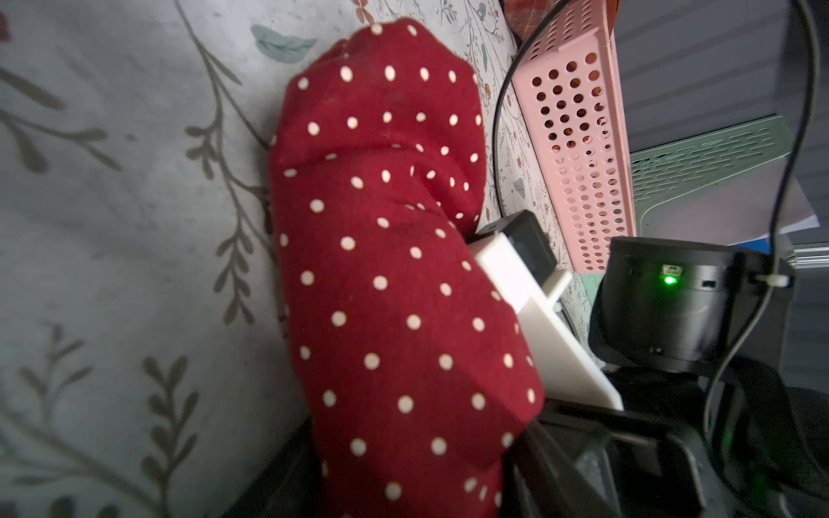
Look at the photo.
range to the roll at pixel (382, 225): 7.8 centimeters
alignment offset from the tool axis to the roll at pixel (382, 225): Left 0.9 centimeters; up 6.0 centimeters
